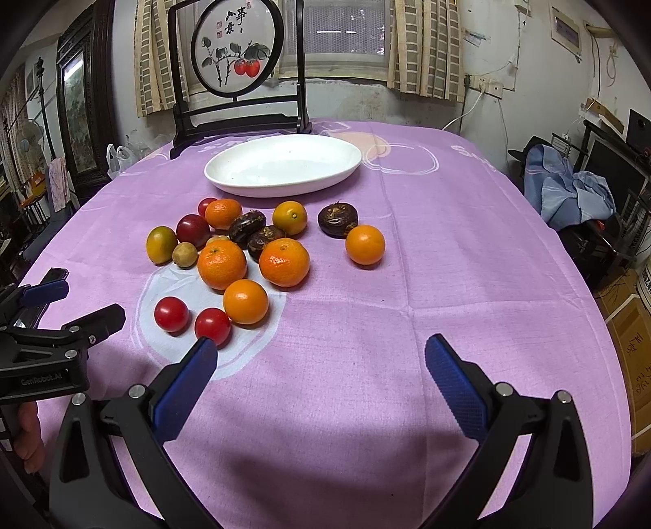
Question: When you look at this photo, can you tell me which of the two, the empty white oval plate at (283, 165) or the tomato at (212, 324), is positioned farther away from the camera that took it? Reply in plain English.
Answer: When the empty white oval plate at (283, 165) and the tomato at (212, 324) are compared by camera distance, the farther is the empty white oval plate.

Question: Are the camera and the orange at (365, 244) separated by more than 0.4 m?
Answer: no

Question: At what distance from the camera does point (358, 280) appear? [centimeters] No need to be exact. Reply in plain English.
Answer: The depth of point (358, 280) is 22 cm.

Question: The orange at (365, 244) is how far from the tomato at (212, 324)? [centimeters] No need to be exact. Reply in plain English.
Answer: Going straight from the tomato at (212, 324) to the orange at (365, 244) covers 14 cm.

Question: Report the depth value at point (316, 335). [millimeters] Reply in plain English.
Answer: From where the picture was taken, point (316, 335) is about 184 mm away.

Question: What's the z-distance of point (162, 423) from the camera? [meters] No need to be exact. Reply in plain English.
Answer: From where the picture was taken, point (162, 423) is about 0.05 m away.

